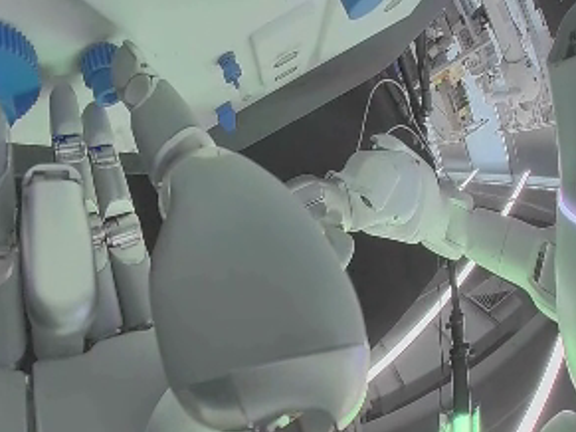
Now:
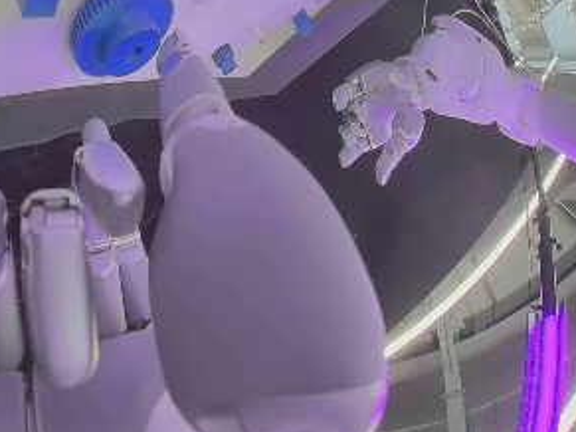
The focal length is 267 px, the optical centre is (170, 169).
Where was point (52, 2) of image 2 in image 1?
out of view
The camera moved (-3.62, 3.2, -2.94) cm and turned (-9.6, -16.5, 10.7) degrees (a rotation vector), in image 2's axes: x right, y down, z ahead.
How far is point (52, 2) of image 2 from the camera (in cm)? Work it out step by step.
Match in image 1: out of view, so can't triangulate
Depth by eye ≈ 7.6 cm
